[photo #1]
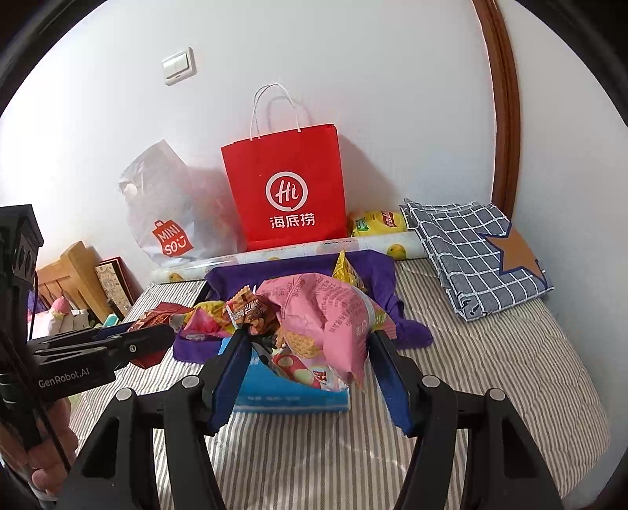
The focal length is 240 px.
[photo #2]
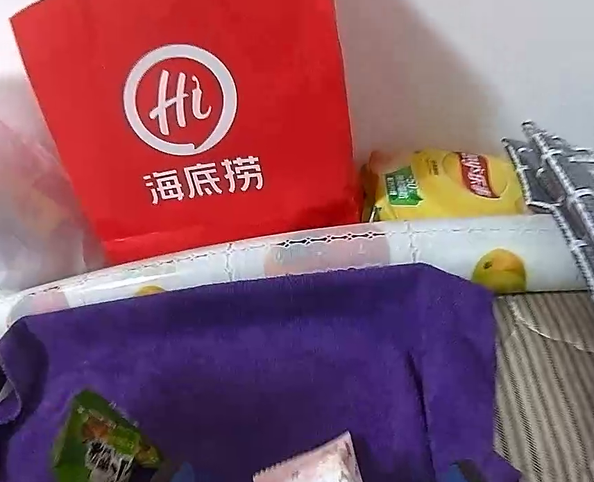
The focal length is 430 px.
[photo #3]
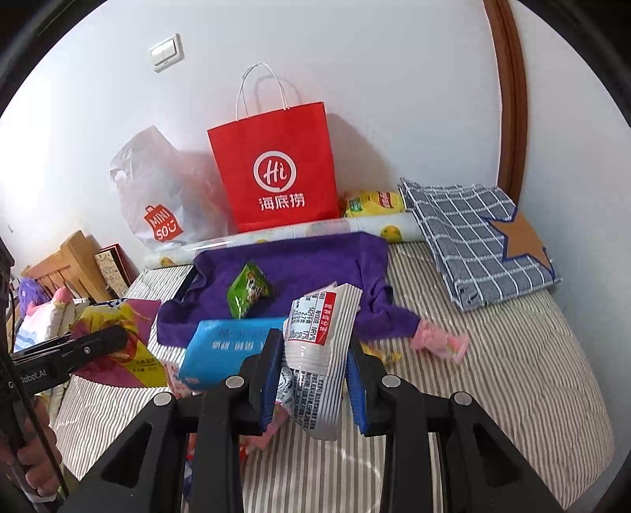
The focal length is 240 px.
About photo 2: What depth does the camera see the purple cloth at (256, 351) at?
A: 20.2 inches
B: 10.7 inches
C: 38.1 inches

B: 10.7 inches

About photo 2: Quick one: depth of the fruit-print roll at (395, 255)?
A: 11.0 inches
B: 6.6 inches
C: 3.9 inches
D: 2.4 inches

A: 11.0 inches

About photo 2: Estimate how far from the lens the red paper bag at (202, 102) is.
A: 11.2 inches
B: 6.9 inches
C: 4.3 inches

A: 11.2 inches

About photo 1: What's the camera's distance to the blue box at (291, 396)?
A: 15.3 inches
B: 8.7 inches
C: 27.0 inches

B: 8.7 inches

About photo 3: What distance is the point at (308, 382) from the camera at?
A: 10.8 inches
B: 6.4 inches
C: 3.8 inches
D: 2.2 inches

C: 3.8 inches

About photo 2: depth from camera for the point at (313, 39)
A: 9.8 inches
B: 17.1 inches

A: 9.8 inches

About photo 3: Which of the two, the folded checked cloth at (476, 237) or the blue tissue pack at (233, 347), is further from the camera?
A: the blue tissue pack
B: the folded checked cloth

B: the folded checked cloth

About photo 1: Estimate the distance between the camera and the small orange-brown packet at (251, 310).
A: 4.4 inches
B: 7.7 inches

A: 4.4 inches

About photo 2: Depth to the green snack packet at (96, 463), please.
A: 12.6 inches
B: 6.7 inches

B: 6.7 inches

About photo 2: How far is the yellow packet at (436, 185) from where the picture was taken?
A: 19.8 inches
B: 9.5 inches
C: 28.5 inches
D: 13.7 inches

D: 13.7 inches

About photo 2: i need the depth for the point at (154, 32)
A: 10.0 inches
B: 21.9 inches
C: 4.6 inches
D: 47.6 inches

A: 10.0 inches

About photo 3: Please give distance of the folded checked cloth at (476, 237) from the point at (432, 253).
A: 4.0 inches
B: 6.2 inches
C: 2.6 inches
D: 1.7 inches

A: 4.0 inches

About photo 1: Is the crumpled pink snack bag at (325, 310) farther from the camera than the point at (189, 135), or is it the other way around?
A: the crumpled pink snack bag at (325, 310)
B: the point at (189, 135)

B: the point at (189, 135)

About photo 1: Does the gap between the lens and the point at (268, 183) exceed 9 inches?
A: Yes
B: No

A: Yes

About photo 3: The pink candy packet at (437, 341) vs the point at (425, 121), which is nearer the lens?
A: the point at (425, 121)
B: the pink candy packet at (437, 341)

B: the pink candy packet at (437, 341)

